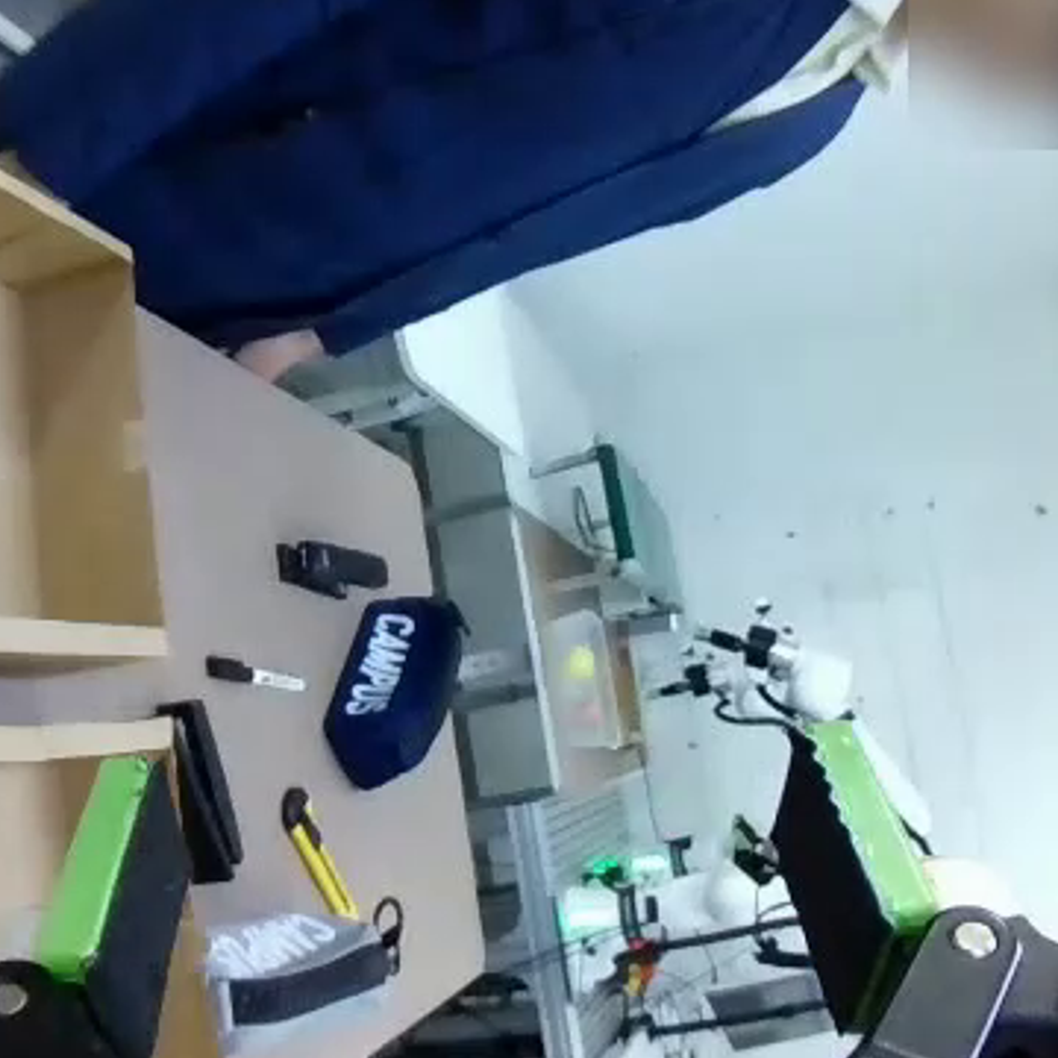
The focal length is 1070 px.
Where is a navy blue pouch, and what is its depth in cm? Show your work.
Location: (386, 712)
Edge pixels: (341, 670), (448, 711)
Span in pixels = √((448 − 341)² + (711 − 670)²) = 115 px
Physical span ≈ 11.0 cm
Depth = focal length × physical span ÷ span in pixels = 1070 × 11.0 ÷ 115 = 102.3 cm
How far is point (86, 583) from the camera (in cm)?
59.2
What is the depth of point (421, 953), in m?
0.974
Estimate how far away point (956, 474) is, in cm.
329.9
